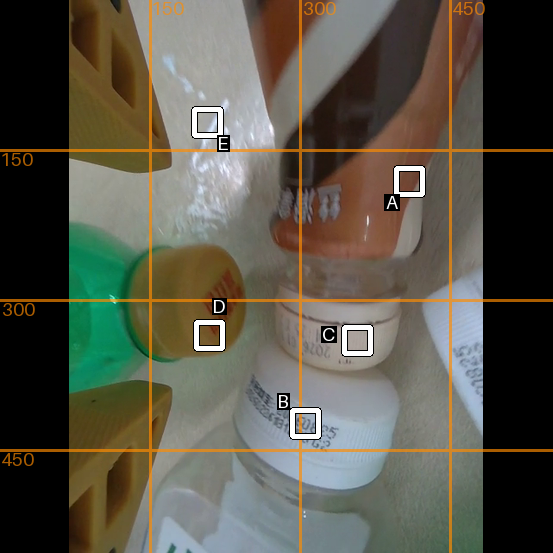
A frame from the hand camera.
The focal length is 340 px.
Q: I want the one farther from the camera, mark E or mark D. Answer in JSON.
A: {"estimate": "mark E"}
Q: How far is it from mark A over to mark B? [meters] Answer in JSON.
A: {"estimate_m": 0.052}
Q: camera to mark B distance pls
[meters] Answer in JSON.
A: {"estimate_m": 0.070}
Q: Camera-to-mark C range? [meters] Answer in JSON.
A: {"estimate_m": 0.073}
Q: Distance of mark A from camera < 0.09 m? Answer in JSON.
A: {"estimate": true}
